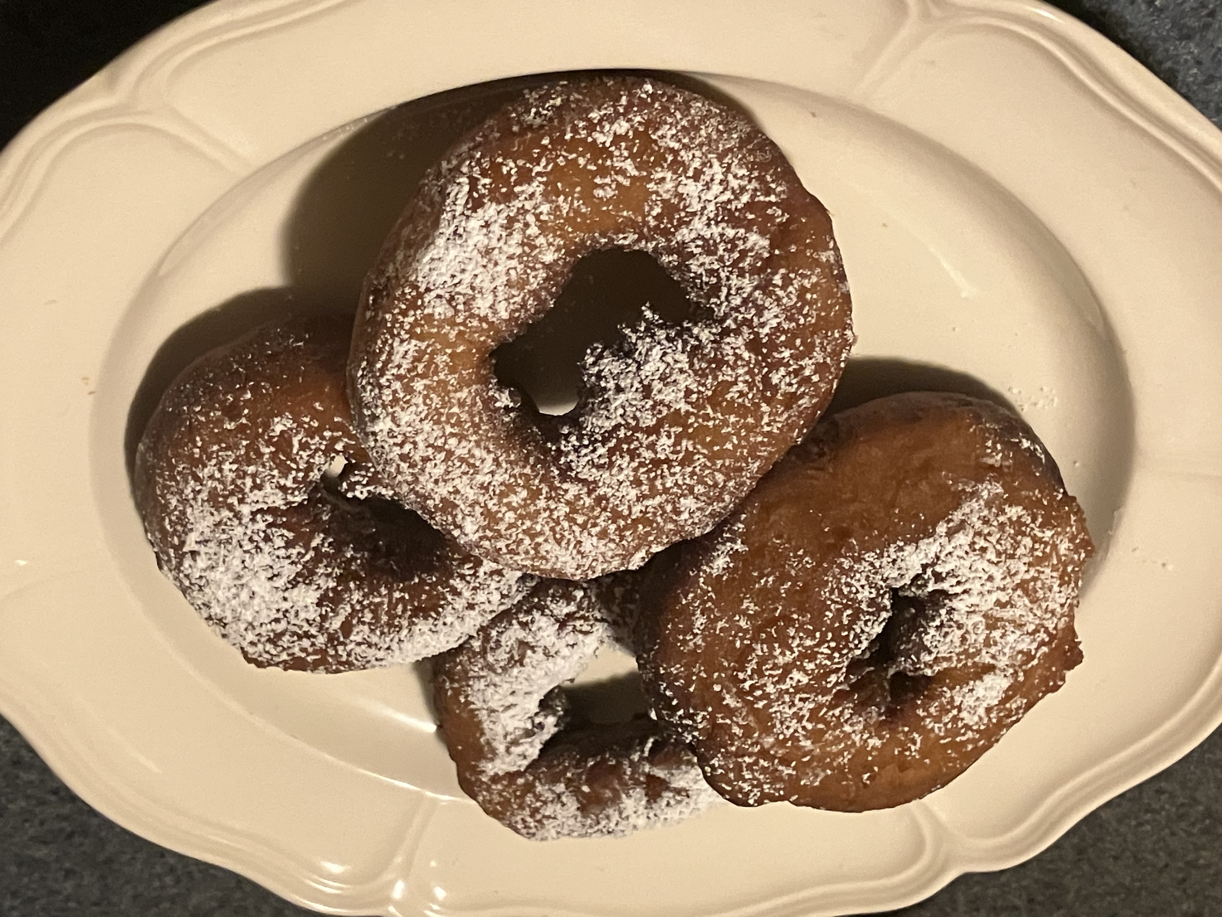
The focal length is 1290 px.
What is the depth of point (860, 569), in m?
0.27
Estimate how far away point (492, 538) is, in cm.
26.4
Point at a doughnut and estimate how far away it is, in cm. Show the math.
Position in the image: (639, 382)
Edge pixels: (419, 510), (771, 143)
Apparent size = sqrt((771 - 419)^2 + (510 - 143)^2) = 509 px
Actual size: about 10.0 cm
Distance = focal length * actual size / apparent size = 1290 * 10.0 / 509 = 25.3 cm
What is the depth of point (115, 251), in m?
0.28
